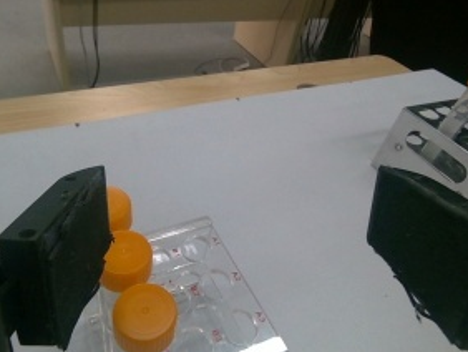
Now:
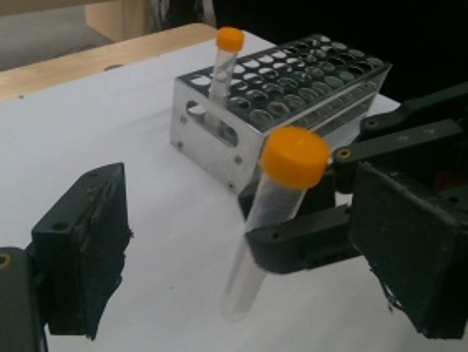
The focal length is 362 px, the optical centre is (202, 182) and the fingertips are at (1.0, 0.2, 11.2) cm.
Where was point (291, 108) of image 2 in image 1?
out of view
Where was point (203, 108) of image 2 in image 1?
[420, 140]
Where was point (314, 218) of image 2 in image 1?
out of view
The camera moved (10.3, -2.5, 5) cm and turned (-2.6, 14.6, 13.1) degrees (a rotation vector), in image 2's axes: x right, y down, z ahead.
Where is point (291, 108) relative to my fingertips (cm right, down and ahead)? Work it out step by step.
Same point in image 1: out of view, so can't triangulate
Depth ≈ 30.9 cm
Right of the camera = (x − centre x) × depth ÷ focal length = (291 − 202) × 30.9 ÷ 362 = 7.6 cm
Down from the camera = (y − centre y) × depth ÷ focal length = (108 − 182) × 30.9 ÷ 362 = -6.3 cm
Offset = (right, down, depth) − fingertips = (7.6, -6.3, 30.9) − (1.0, 0.2, 11.2) = (6.6, -6.5, 19.7) cm
Is that point where the fingertips would close? no
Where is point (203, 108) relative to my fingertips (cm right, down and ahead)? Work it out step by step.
Same point in image 1: (420, 140)
Lens distortion: small
With the camera's turn undone = (420, 140) rotated by (2.6, -14.6, -13.1) degrees = (296, 95)
Parallax in x = 296 − 203 = 93 px
Pixels from centre = 296 − 202 = 94 px
Depth = (focal length × move right − pixels from centre × move ahead) ÷ parallax = (362 × 10.3 − 94 × 5) ÷ 93 = (3728.6 − 470) ÷ 93 = 3258.6 ÷ 93 = 35.0 cm
Right of the camera = (x − centre x) × depth ÷ focal length = (203 − 202) × 35.0 ÷ 362 = 0.1 cm
Down from the camera = (y − centre y) × depth ÷ focal length = (108 − 182) × 35.0 ÷ 362 = -7.2 cm
Offset = (right, down, depth) − fingertips = (0.1, -7.2, 35.0) − (1.0, 0.2, 11.2) = (-0.9, -7.4, 23.8) cm
Is that point where the fingertips would close? no
